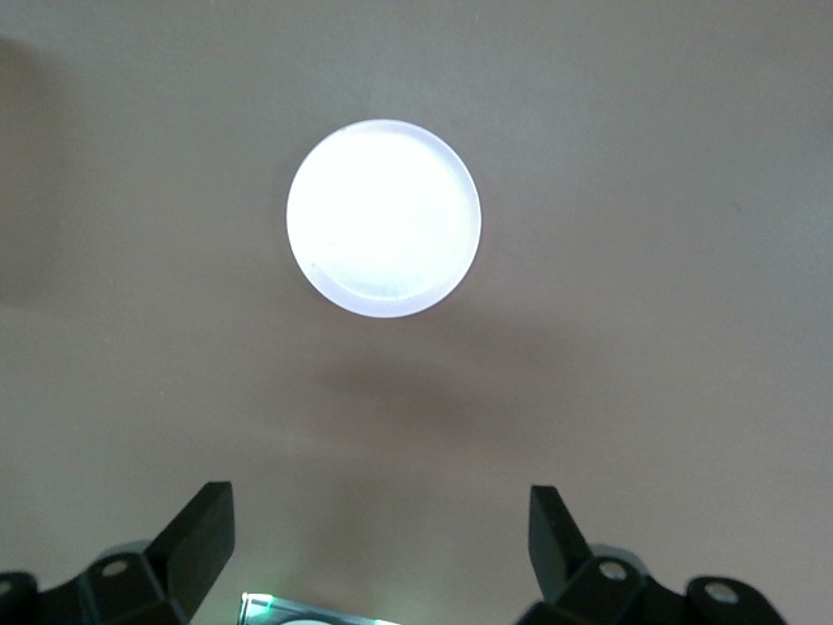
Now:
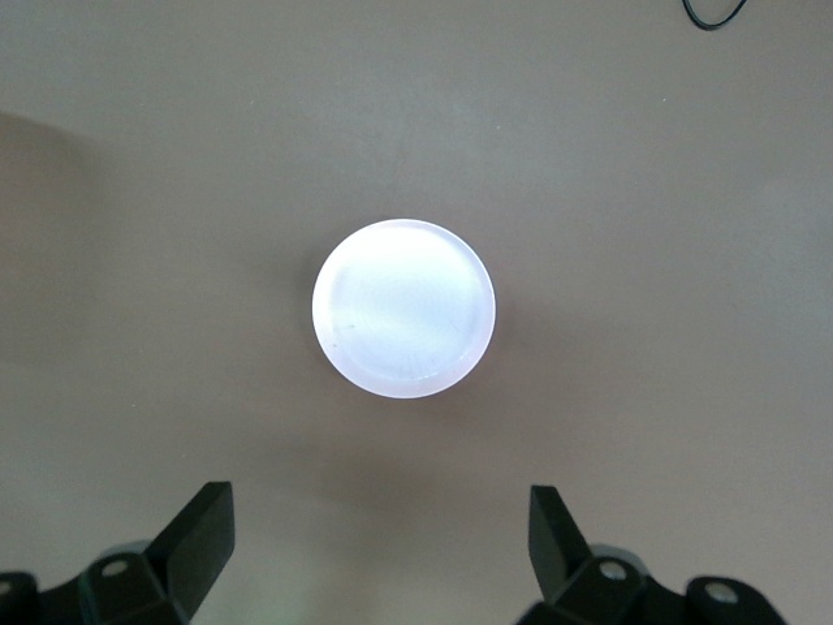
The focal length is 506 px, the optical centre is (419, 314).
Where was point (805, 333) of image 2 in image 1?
[812, 239]
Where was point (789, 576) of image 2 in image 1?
[798, 502]
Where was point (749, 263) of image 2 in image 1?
[751, 163]
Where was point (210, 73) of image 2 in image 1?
out of view
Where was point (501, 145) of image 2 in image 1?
[483, 39]
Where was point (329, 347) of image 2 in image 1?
[307, 266]
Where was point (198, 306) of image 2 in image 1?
[168, 226]
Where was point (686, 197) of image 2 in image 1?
[683, 91]
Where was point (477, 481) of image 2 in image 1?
[468, 408]
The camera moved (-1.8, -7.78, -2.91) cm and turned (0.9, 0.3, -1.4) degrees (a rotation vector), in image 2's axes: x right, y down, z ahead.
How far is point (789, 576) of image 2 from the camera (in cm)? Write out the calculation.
Match in image 1: (798, 502)
Lens distortion: small
Corrected for the turn = (798, 502) rotated by (-0.9, -0.3, 1.4) degrees = (791, 520)
Shift in y = 520 - 576 = -56 px
Pixels from centre = 520 - 314 = 206 px
Depth = (focal length × move down - pixels from centre × move ahead) / shift = (506 × (-7.78) - 206 × (-2.91)) / (-56) = (-3936.68 - (-599.46)) / (-56) = -3337.22 / (-56) = 59.6 cm
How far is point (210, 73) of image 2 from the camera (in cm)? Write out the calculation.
Match in image 1: out of view, so can't triangulate
Depth ≈ 48.2 cm
